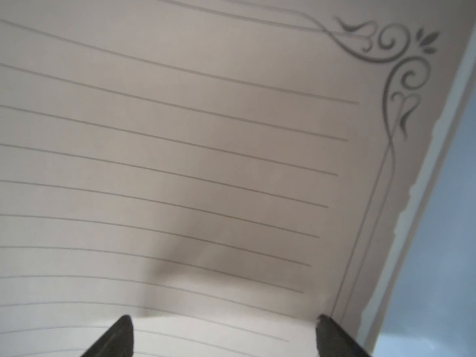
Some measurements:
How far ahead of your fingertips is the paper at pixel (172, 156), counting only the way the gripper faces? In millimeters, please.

23 millimeters

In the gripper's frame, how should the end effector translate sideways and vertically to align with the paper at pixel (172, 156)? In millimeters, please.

Left 21 millimeters, then up 62 millimeters

